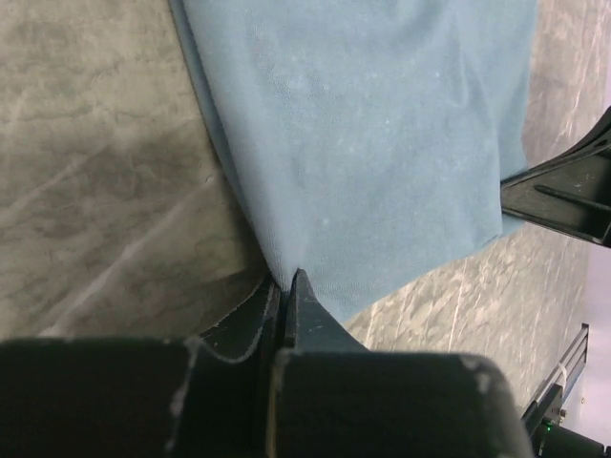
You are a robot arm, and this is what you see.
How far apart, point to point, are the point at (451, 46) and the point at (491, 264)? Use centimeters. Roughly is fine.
19 centimeters
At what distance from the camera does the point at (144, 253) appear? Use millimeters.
118 millimeters
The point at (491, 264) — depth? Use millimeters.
312 millimeters
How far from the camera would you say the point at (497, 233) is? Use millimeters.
259 millimeters
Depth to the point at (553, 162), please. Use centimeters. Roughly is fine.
26 centimeters
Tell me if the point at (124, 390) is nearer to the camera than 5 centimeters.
yes
